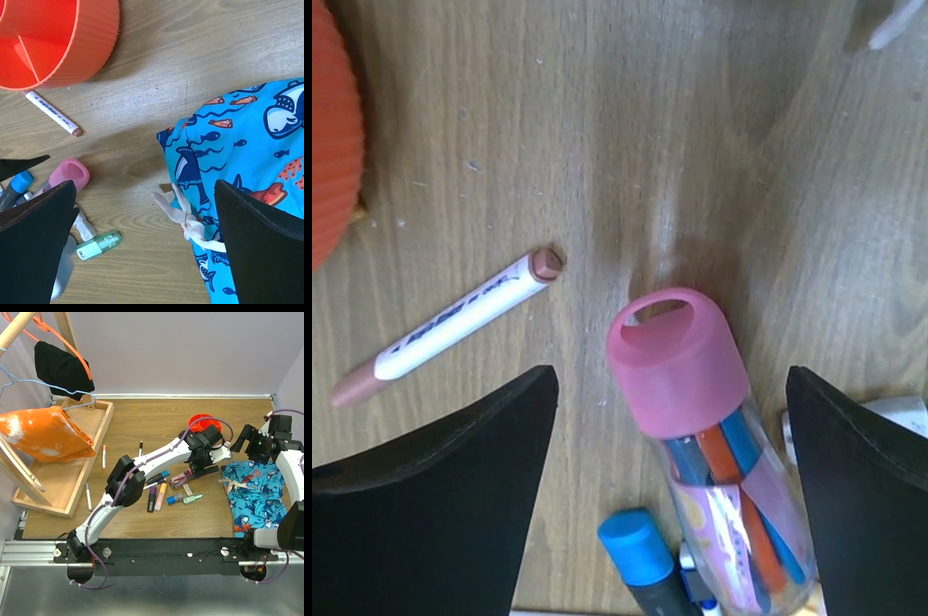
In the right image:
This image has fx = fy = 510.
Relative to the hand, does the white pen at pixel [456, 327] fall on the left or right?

left

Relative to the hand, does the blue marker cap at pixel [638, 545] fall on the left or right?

left

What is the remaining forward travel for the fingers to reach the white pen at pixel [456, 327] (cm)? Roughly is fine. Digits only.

4

